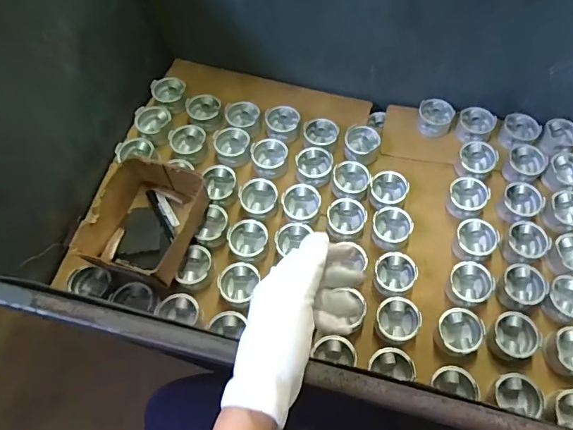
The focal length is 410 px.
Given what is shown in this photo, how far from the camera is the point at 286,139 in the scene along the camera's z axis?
36.80 inches

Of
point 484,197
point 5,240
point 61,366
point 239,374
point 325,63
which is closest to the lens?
point 239,374

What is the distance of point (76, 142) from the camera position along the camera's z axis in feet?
2.84

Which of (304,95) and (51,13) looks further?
(304,95)

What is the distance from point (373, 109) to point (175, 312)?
0.65 metres

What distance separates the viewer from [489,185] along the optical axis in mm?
867

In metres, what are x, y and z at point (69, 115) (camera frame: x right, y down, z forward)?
(-0.420, -0.193, 0.842)

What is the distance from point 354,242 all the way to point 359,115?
1.096 ft

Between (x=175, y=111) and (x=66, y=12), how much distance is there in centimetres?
28.8

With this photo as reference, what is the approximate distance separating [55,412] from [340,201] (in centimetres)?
85.1

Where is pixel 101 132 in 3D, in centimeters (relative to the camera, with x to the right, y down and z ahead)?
(-40.9, -18.3, 95.4)

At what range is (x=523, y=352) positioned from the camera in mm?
691

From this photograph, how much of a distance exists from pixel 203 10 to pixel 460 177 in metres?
0.68

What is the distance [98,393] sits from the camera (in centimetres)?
106.4

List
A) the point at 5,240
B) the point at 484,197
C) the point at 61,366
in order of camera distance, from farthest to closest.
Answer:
the point at 61,366 → the point at 484,197 → the point at 5,240

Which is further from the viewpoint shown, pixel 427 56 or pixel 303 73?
pixel 303 73

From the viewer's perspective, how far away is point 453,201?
814 millimetres

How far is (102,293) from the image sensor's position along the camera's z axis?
2.655 ft

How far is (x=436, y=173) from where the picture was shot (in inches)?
35.81

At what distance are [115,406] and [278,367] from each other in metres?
0.95

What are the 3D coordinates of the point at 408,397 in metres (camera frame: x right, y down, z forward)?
(0.106, 0.158, 0.350)

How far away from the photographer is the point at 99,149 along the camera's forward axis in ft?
3.08

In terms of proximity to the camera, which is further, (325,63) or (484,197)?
(325,63)
